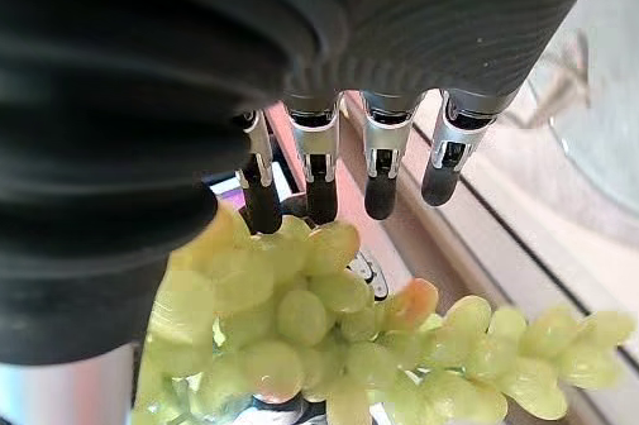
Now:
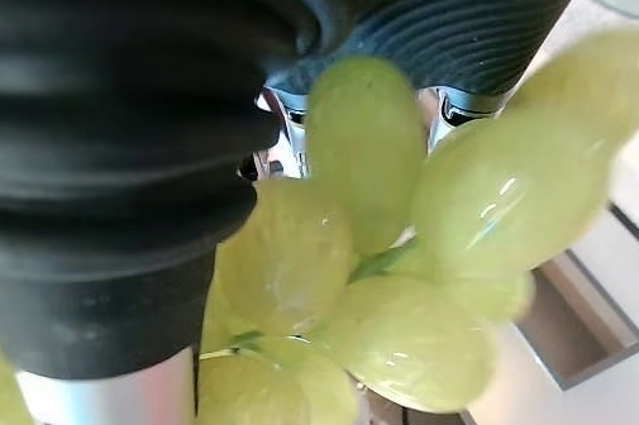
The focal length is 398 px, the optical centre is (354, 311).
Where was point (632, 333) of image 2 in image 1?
out of view
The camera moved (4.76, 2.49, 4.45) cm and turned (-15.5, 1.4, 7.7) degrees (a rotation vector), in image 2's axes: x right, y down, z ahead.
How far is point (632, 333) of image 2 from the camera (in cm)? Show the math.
Match in image 1: out of view, so can't triangulate
Depth ≈ 122.0 cm
